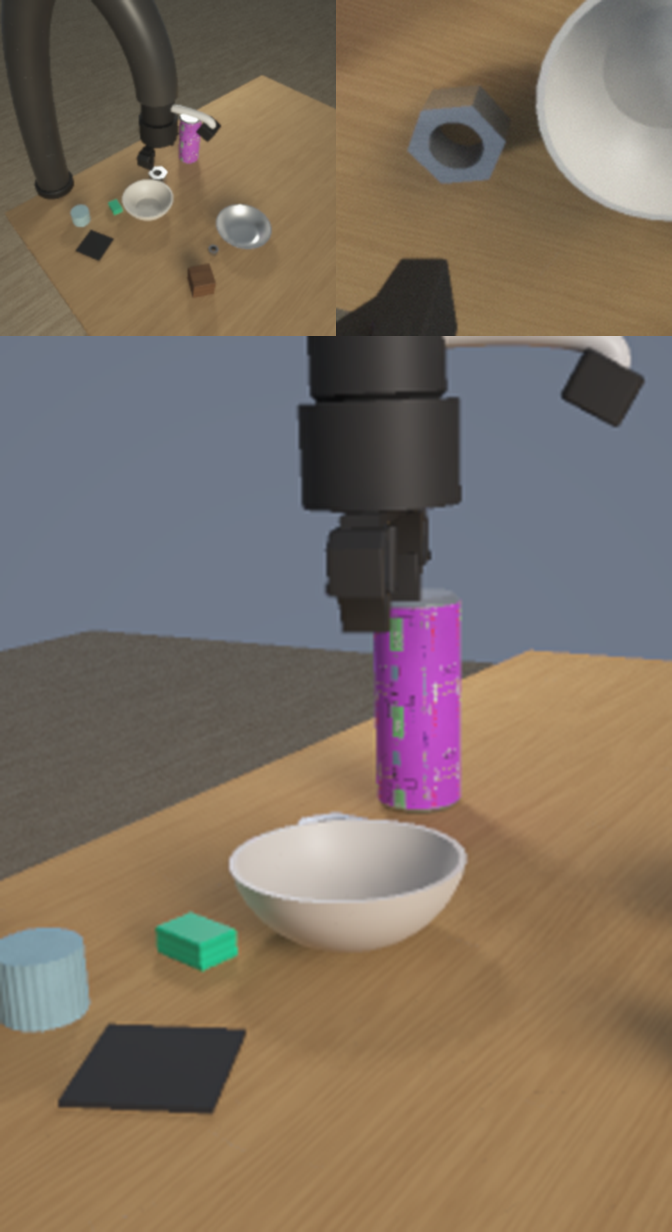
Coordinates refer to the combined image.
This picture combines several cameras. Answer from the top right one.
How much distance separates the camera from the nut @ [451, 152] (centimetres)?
The camera is 27.3cm from the nut @ [451, 152].
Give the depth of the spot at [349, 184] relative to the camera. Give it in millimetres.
The depth is 303mm.
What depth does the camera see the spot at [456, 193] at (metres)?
The camera is 0.298m from the spot at [456, 193].
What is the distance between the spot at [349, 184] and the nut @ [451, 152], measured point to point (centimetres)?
Looks like 6.3cm.
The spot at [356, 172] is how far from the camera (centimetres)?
Around 29.8cm.
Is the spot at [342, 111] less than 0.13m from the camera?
no
